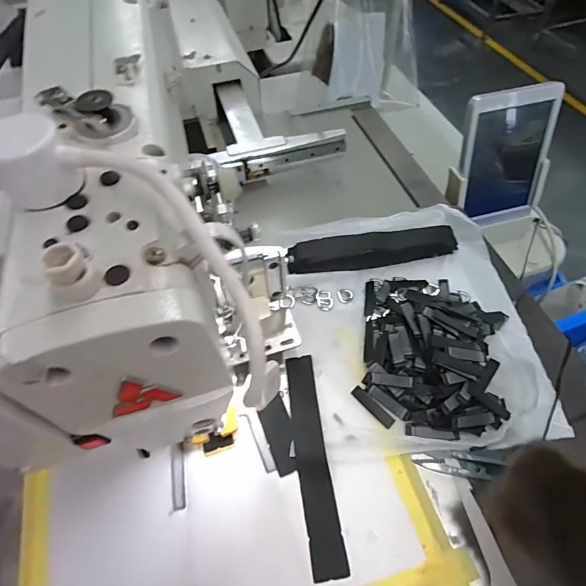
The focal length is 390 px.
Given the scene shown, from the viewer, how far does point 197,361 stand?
201 millimetres

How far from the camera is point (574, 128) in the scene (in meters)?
1.84

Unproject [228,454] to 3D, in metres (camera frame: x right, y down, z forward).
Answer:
(-0.064, 0.160, 0.383)

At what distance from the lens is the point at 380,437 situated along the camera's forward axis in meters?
0.39

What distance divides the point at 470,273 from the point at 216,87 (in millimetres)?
523

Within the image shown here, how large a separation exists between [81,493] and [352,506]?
0.25 m

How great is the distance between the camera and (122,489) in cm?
36.4

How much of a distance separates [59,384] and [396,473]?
0.31 metres

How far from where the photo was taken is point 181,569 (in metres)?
0.33

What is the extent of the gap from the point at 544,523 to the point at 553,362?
21.1cm

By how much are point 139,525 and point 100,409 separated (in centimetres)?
21.0

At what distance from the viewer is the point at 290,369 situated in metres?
0.43

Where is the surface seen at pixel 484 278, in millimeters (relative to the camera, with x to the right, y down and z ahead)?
(244, -19, 494)

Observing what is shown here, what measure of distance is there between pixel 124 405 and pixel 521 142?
38.77 inches

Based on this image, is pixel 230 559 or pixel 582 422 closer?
pixel 230 559

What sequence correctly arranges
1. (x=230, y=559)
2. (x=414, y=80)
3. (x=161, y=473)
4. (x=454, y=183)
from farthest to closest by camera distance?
(x=414, y=80) > (x=454, y=183) > (x=161, y=473) > (x=230, y=559)

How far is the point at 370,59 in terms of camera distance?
842mm

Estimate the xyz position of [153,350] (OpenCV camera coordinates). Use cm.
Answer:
(-6.7, 2.8, 18.5)

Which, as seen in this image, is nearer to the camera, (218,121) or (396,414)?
(396,414)

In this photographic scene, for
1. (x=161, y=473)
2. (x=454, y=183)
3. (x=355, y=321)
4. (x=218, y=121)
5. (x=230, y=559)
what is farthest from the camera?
(x=218, y=121)

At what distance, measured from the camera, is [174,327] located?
0.18 m

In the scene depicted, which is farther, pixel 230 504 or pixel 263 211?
pixel 263 211

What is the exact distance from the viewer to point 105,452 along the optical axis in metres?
0.37
